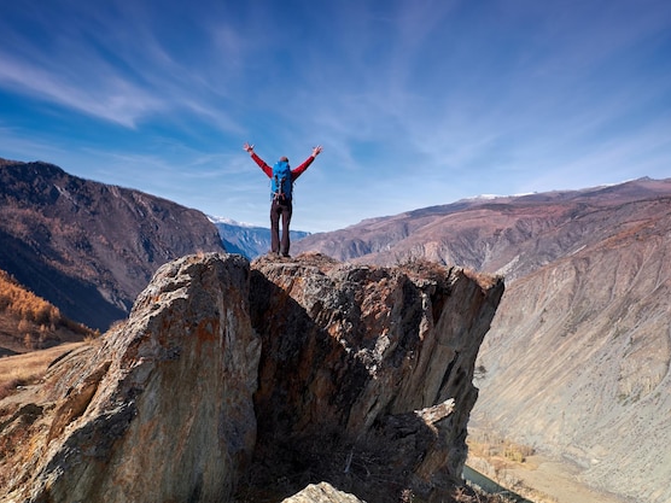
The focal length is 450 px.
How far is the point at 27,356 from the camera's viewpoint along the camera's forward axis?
24619 mm

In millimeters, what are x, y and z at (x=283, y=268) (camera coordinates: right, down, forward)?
(-1233, 404, 10526)

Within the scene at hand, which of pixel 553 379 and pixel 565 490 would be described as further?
pixel 553 379

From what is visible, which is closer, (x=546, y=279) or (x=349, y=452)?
(x=349, y=452)

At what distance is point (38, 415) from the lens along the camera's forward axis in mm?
8247

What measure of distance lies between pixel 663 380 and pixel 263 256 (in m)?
49.4

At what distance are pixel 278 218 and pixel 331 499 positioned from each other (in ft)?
23.1

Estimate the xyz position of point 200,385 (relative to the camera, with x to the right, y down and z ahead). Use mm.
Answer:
(-2009, 2004, 6695)

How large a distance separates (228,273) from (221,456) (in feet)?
10.1

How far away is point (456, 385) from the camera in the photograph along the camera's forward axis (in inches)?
667

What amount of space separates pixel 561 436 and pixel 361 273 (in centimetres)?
4673

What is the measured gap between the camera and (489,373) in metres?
66.5

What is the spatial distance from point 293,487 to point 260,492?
58cm

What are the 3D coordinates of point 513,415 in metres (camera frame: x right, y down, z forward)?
(21.17, 19.55, 53.24)

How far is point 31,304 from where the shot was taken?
172ft

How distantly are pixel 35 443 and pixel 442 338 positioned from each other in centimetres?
1096

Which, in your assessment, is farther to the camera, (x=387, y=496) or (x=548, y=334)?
(x=548, y=334)

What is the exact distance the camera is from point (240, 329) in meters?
8.45

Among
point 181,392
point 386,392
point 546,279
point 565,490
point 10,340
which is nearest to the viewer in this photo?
point 181,392

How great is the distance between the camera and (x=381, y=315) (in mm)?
10488

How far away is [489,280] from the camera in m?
16.9

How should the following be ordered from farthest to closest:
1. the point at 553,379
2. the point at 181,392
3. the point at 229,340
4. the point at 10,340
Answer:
the point at 553,379, the point at 10,340, the point at 229,340, the point at 181,392

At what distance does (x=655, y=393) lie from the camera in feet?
144
